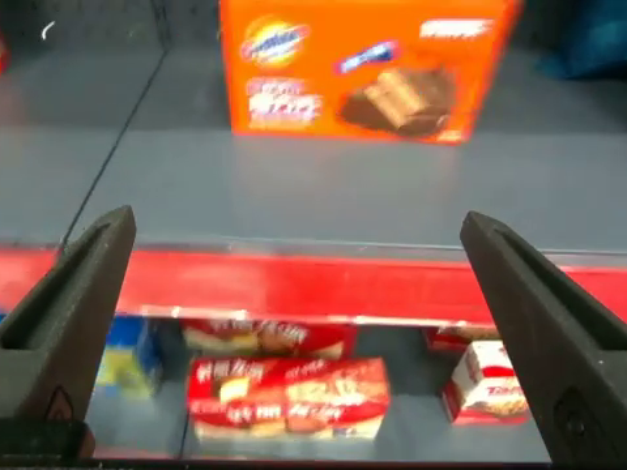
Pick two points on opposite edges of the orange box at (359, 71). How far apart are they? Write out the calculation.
True size ≈ 19.3 cm
Edge pixels: (226, 71), (493, 71)
Size in the image = 493 - 226 = 267 px
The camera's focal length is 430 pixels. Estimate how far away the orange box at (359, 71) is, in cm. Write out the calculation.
Depth = focal length · true size / size in the image = 430 · 19.3 / 267 = 31.1 cm
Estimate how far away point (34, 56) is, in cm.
45.4
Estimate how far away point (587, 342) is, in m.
0.077
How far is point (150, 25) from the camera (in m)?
0.452
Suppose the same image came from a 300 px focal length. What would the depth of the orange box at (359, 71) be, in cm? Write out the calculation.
Depth = focal length · true size / size in the image = 300 · 19.3 / 267 = 21.7 cm
